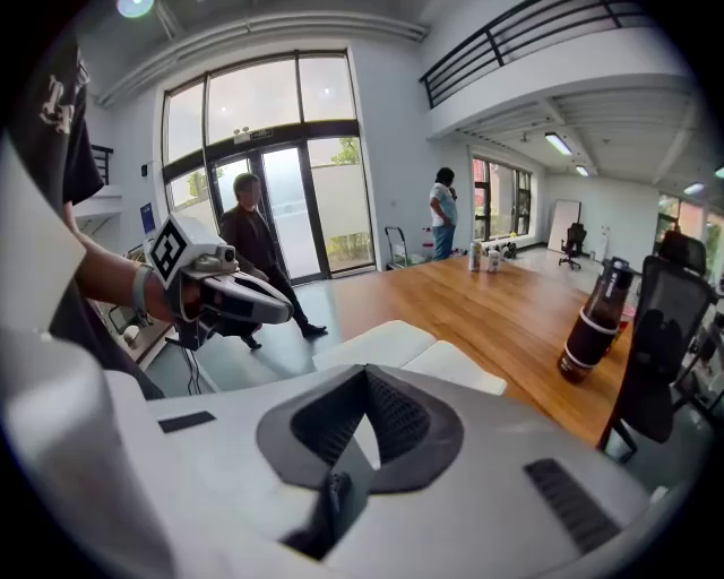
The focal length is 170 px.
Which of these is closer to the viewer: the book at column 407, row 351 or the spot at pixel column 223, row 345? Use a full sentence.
Of the book at column 407, row 351 and the spot at pixel column 223, row 345, the one in front from the camera's view is the book at column 407, row 351.
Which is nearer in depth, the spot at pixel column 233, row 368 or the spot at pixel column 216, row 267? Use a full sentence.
For the spot at pixel column 233, row 368 versus the spot at pixel column 216, row 267, closer to the camera is the spot at pixel column 216, row 267.
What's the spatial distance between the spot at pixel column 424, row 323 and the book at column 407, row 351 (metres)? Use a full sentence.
The actual distance between the spot at pixel column 424, row 323 and the book at column 407, row 351 is close to 0.16 meters.
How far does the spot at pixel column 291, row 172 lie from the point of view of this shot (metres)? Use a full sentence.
Relative to the camera, the spot at pixel column 291, row 172 sits at a depth of 2.42 meters.
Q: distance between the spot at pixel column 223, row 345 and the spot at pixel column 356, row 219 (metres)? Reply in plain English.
Straight-line distance, the spot at pixel column 223, row 345 to the spot at pixel column 356, row 219: 2.83 meters.
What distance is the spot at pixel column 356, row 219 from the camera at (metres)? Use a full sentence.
The spot at pixel column 356, row 219 is at a depth of 3.03 meters.
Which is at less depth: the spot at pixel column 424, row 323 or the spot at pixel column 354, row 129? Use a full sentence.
Of the spot at pixel column 354, row 129 and the spot at pixel column 424, row 323, the one nearer the lens is the spot at pixel column 424, row 323.
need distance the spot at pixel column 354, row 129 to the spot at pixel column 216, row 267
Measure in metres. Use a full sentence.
A straight line from the spot at pixel column 354, row 129 to the spot at pixel column 216, row 267 would be 3.46 meters long.
